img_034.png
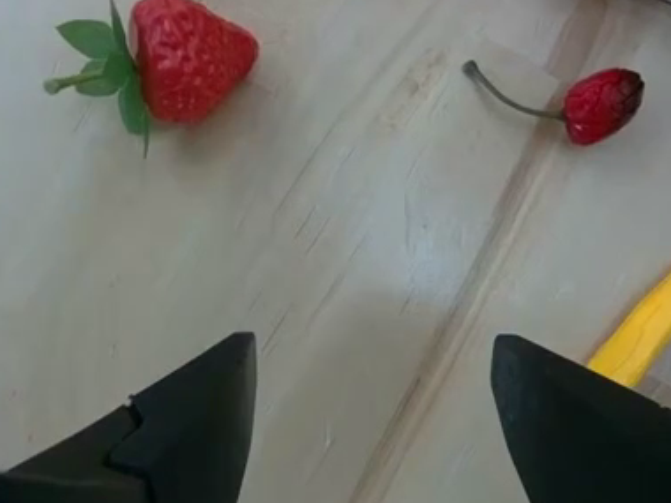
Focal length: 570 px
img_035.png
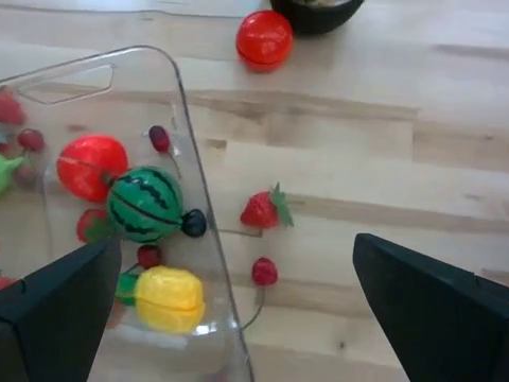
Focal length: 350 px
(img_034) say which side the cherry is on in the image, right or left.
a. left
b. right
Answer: b.
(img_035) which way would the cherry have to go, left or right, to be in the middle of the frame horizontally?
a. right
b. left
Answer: a.
